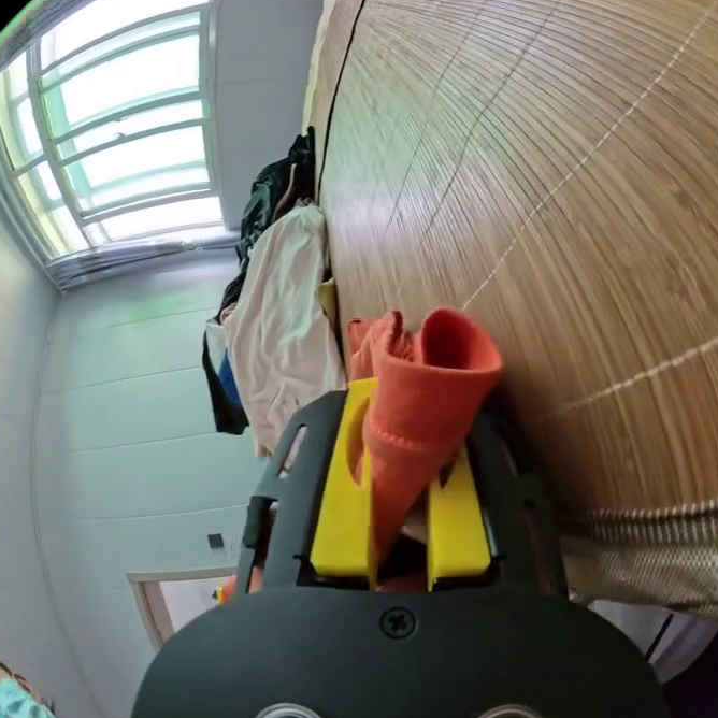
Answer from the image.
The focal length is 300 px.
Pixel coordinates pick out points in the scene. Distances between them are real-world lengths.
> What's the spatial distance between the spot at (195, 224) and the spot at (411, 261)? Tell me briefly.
approx 306.0 cm
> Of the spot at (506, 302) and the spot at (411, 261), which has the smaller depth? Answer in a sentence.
The spot at (506, 302) is nearer.
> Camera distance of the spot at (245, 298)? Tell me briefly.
Roughly 76.2 cm from the viewpoint.
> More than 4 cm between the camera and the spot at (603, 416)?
Yes
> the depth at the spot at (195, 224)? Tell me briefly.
Around 253.2 cm.
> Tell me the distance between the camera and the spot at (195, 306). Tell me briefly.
Roughly 255.5 cm.
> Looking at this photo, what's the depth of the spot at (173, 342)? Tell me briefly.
Looks like 238.9 cm.
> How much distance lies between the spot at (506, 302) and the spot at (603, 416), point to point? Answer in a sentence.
They're about 6.6 cm apart.
